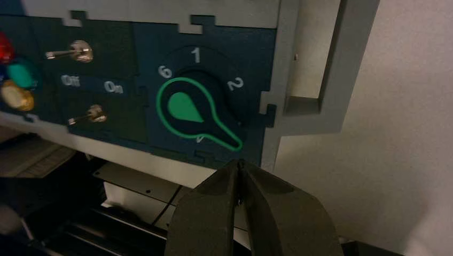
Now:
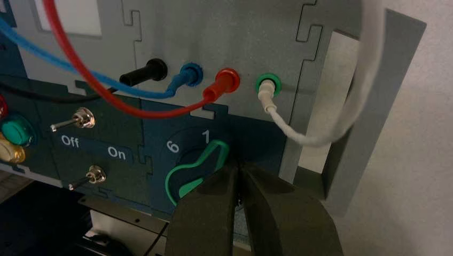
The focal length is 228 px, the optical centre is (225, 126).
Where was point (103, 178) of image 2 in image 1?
[104, 117]
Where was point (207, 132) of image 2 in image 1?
[196, 50]
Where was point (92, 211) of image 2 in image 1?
[105, 183]
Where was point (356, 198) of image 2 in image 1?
[360, 142]
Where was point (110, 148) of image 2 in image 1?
[108, 83]
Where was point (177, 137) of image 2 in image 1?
[169, 60]
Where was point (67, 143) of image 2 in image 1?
[68, 83]
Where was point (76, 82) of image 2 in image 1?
[72, 13]
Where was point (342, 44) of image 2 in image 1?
out of view
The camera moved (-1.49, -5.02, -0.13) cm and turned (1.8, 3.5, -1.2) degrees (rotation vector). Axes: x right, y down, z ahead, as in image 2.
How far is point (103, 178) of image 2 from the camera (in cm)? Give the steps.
Same point in image 1: (104, 117)
Lens distortion: small
Corrected for the turn = (104, 117) rotated by (-1.8, -3.5, 1.2) degrees = (86, 121)
Shift in y = 121 − 178 = -57 px
Pixels from centre = 121 − 126 = -5 px
Depth = (focal length × move down − pixels from centre × move ahead) ÷ shift = (228 × (-5.02) − (-5) × (-0.13)) ÷ (-57) = (-1144.56 − 0.65) ÷ (-57) = -1145.21 ÷ (-57) = 20.1 cm
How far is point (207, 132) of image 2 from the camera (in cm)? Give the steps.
Same point in image 1: (196, 50)
Lens distortion: small
Corrected for the turn = (196, 50) rotated by (-1.8, -3.5, 1.2) degrees = (184, 56)
Shift in y = 56 − 132 = -76 px
Pixels from centre = 56 − 126 = -70 px
Depth = (focal length × move down − pixels from centre × move ahead) ÷ shift = (228 × (-5.02) − (-70) × (-0.13)) ÷ (-76) = (-1144.56 − 9.1) ÷ (-76) = -1153.66 ÷ (-76) = 15.2 cm
